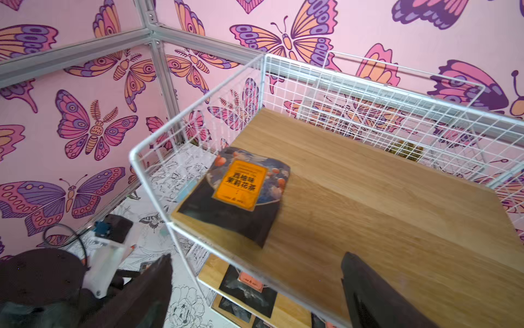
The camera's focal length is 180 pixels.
Width of the orange-label tea bag near 237,192 please. Report lengths in cm.
=> 3.6 cm.
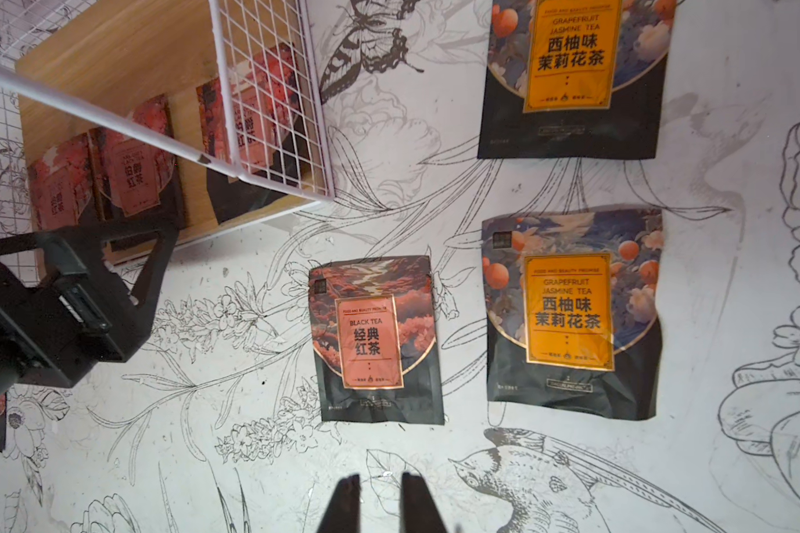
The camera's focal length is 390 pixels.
Width of the reddish-pink label near 366,315 please. Report lengths in cm.
=> 3.6 cm.
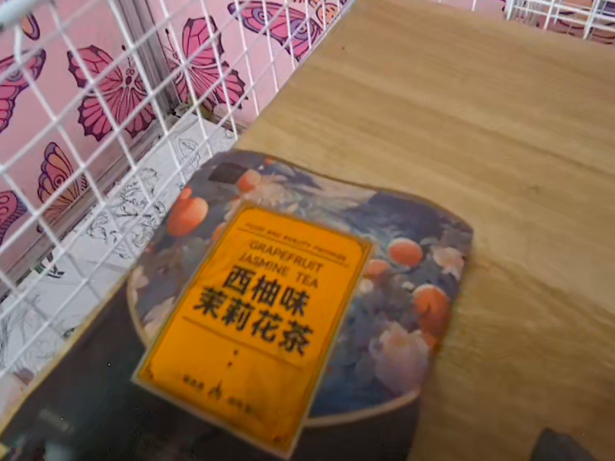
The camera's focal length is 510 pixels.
Width of the orange-label sachet near 234,361 please. Report lengths in cm.
=> 3.5 cm.
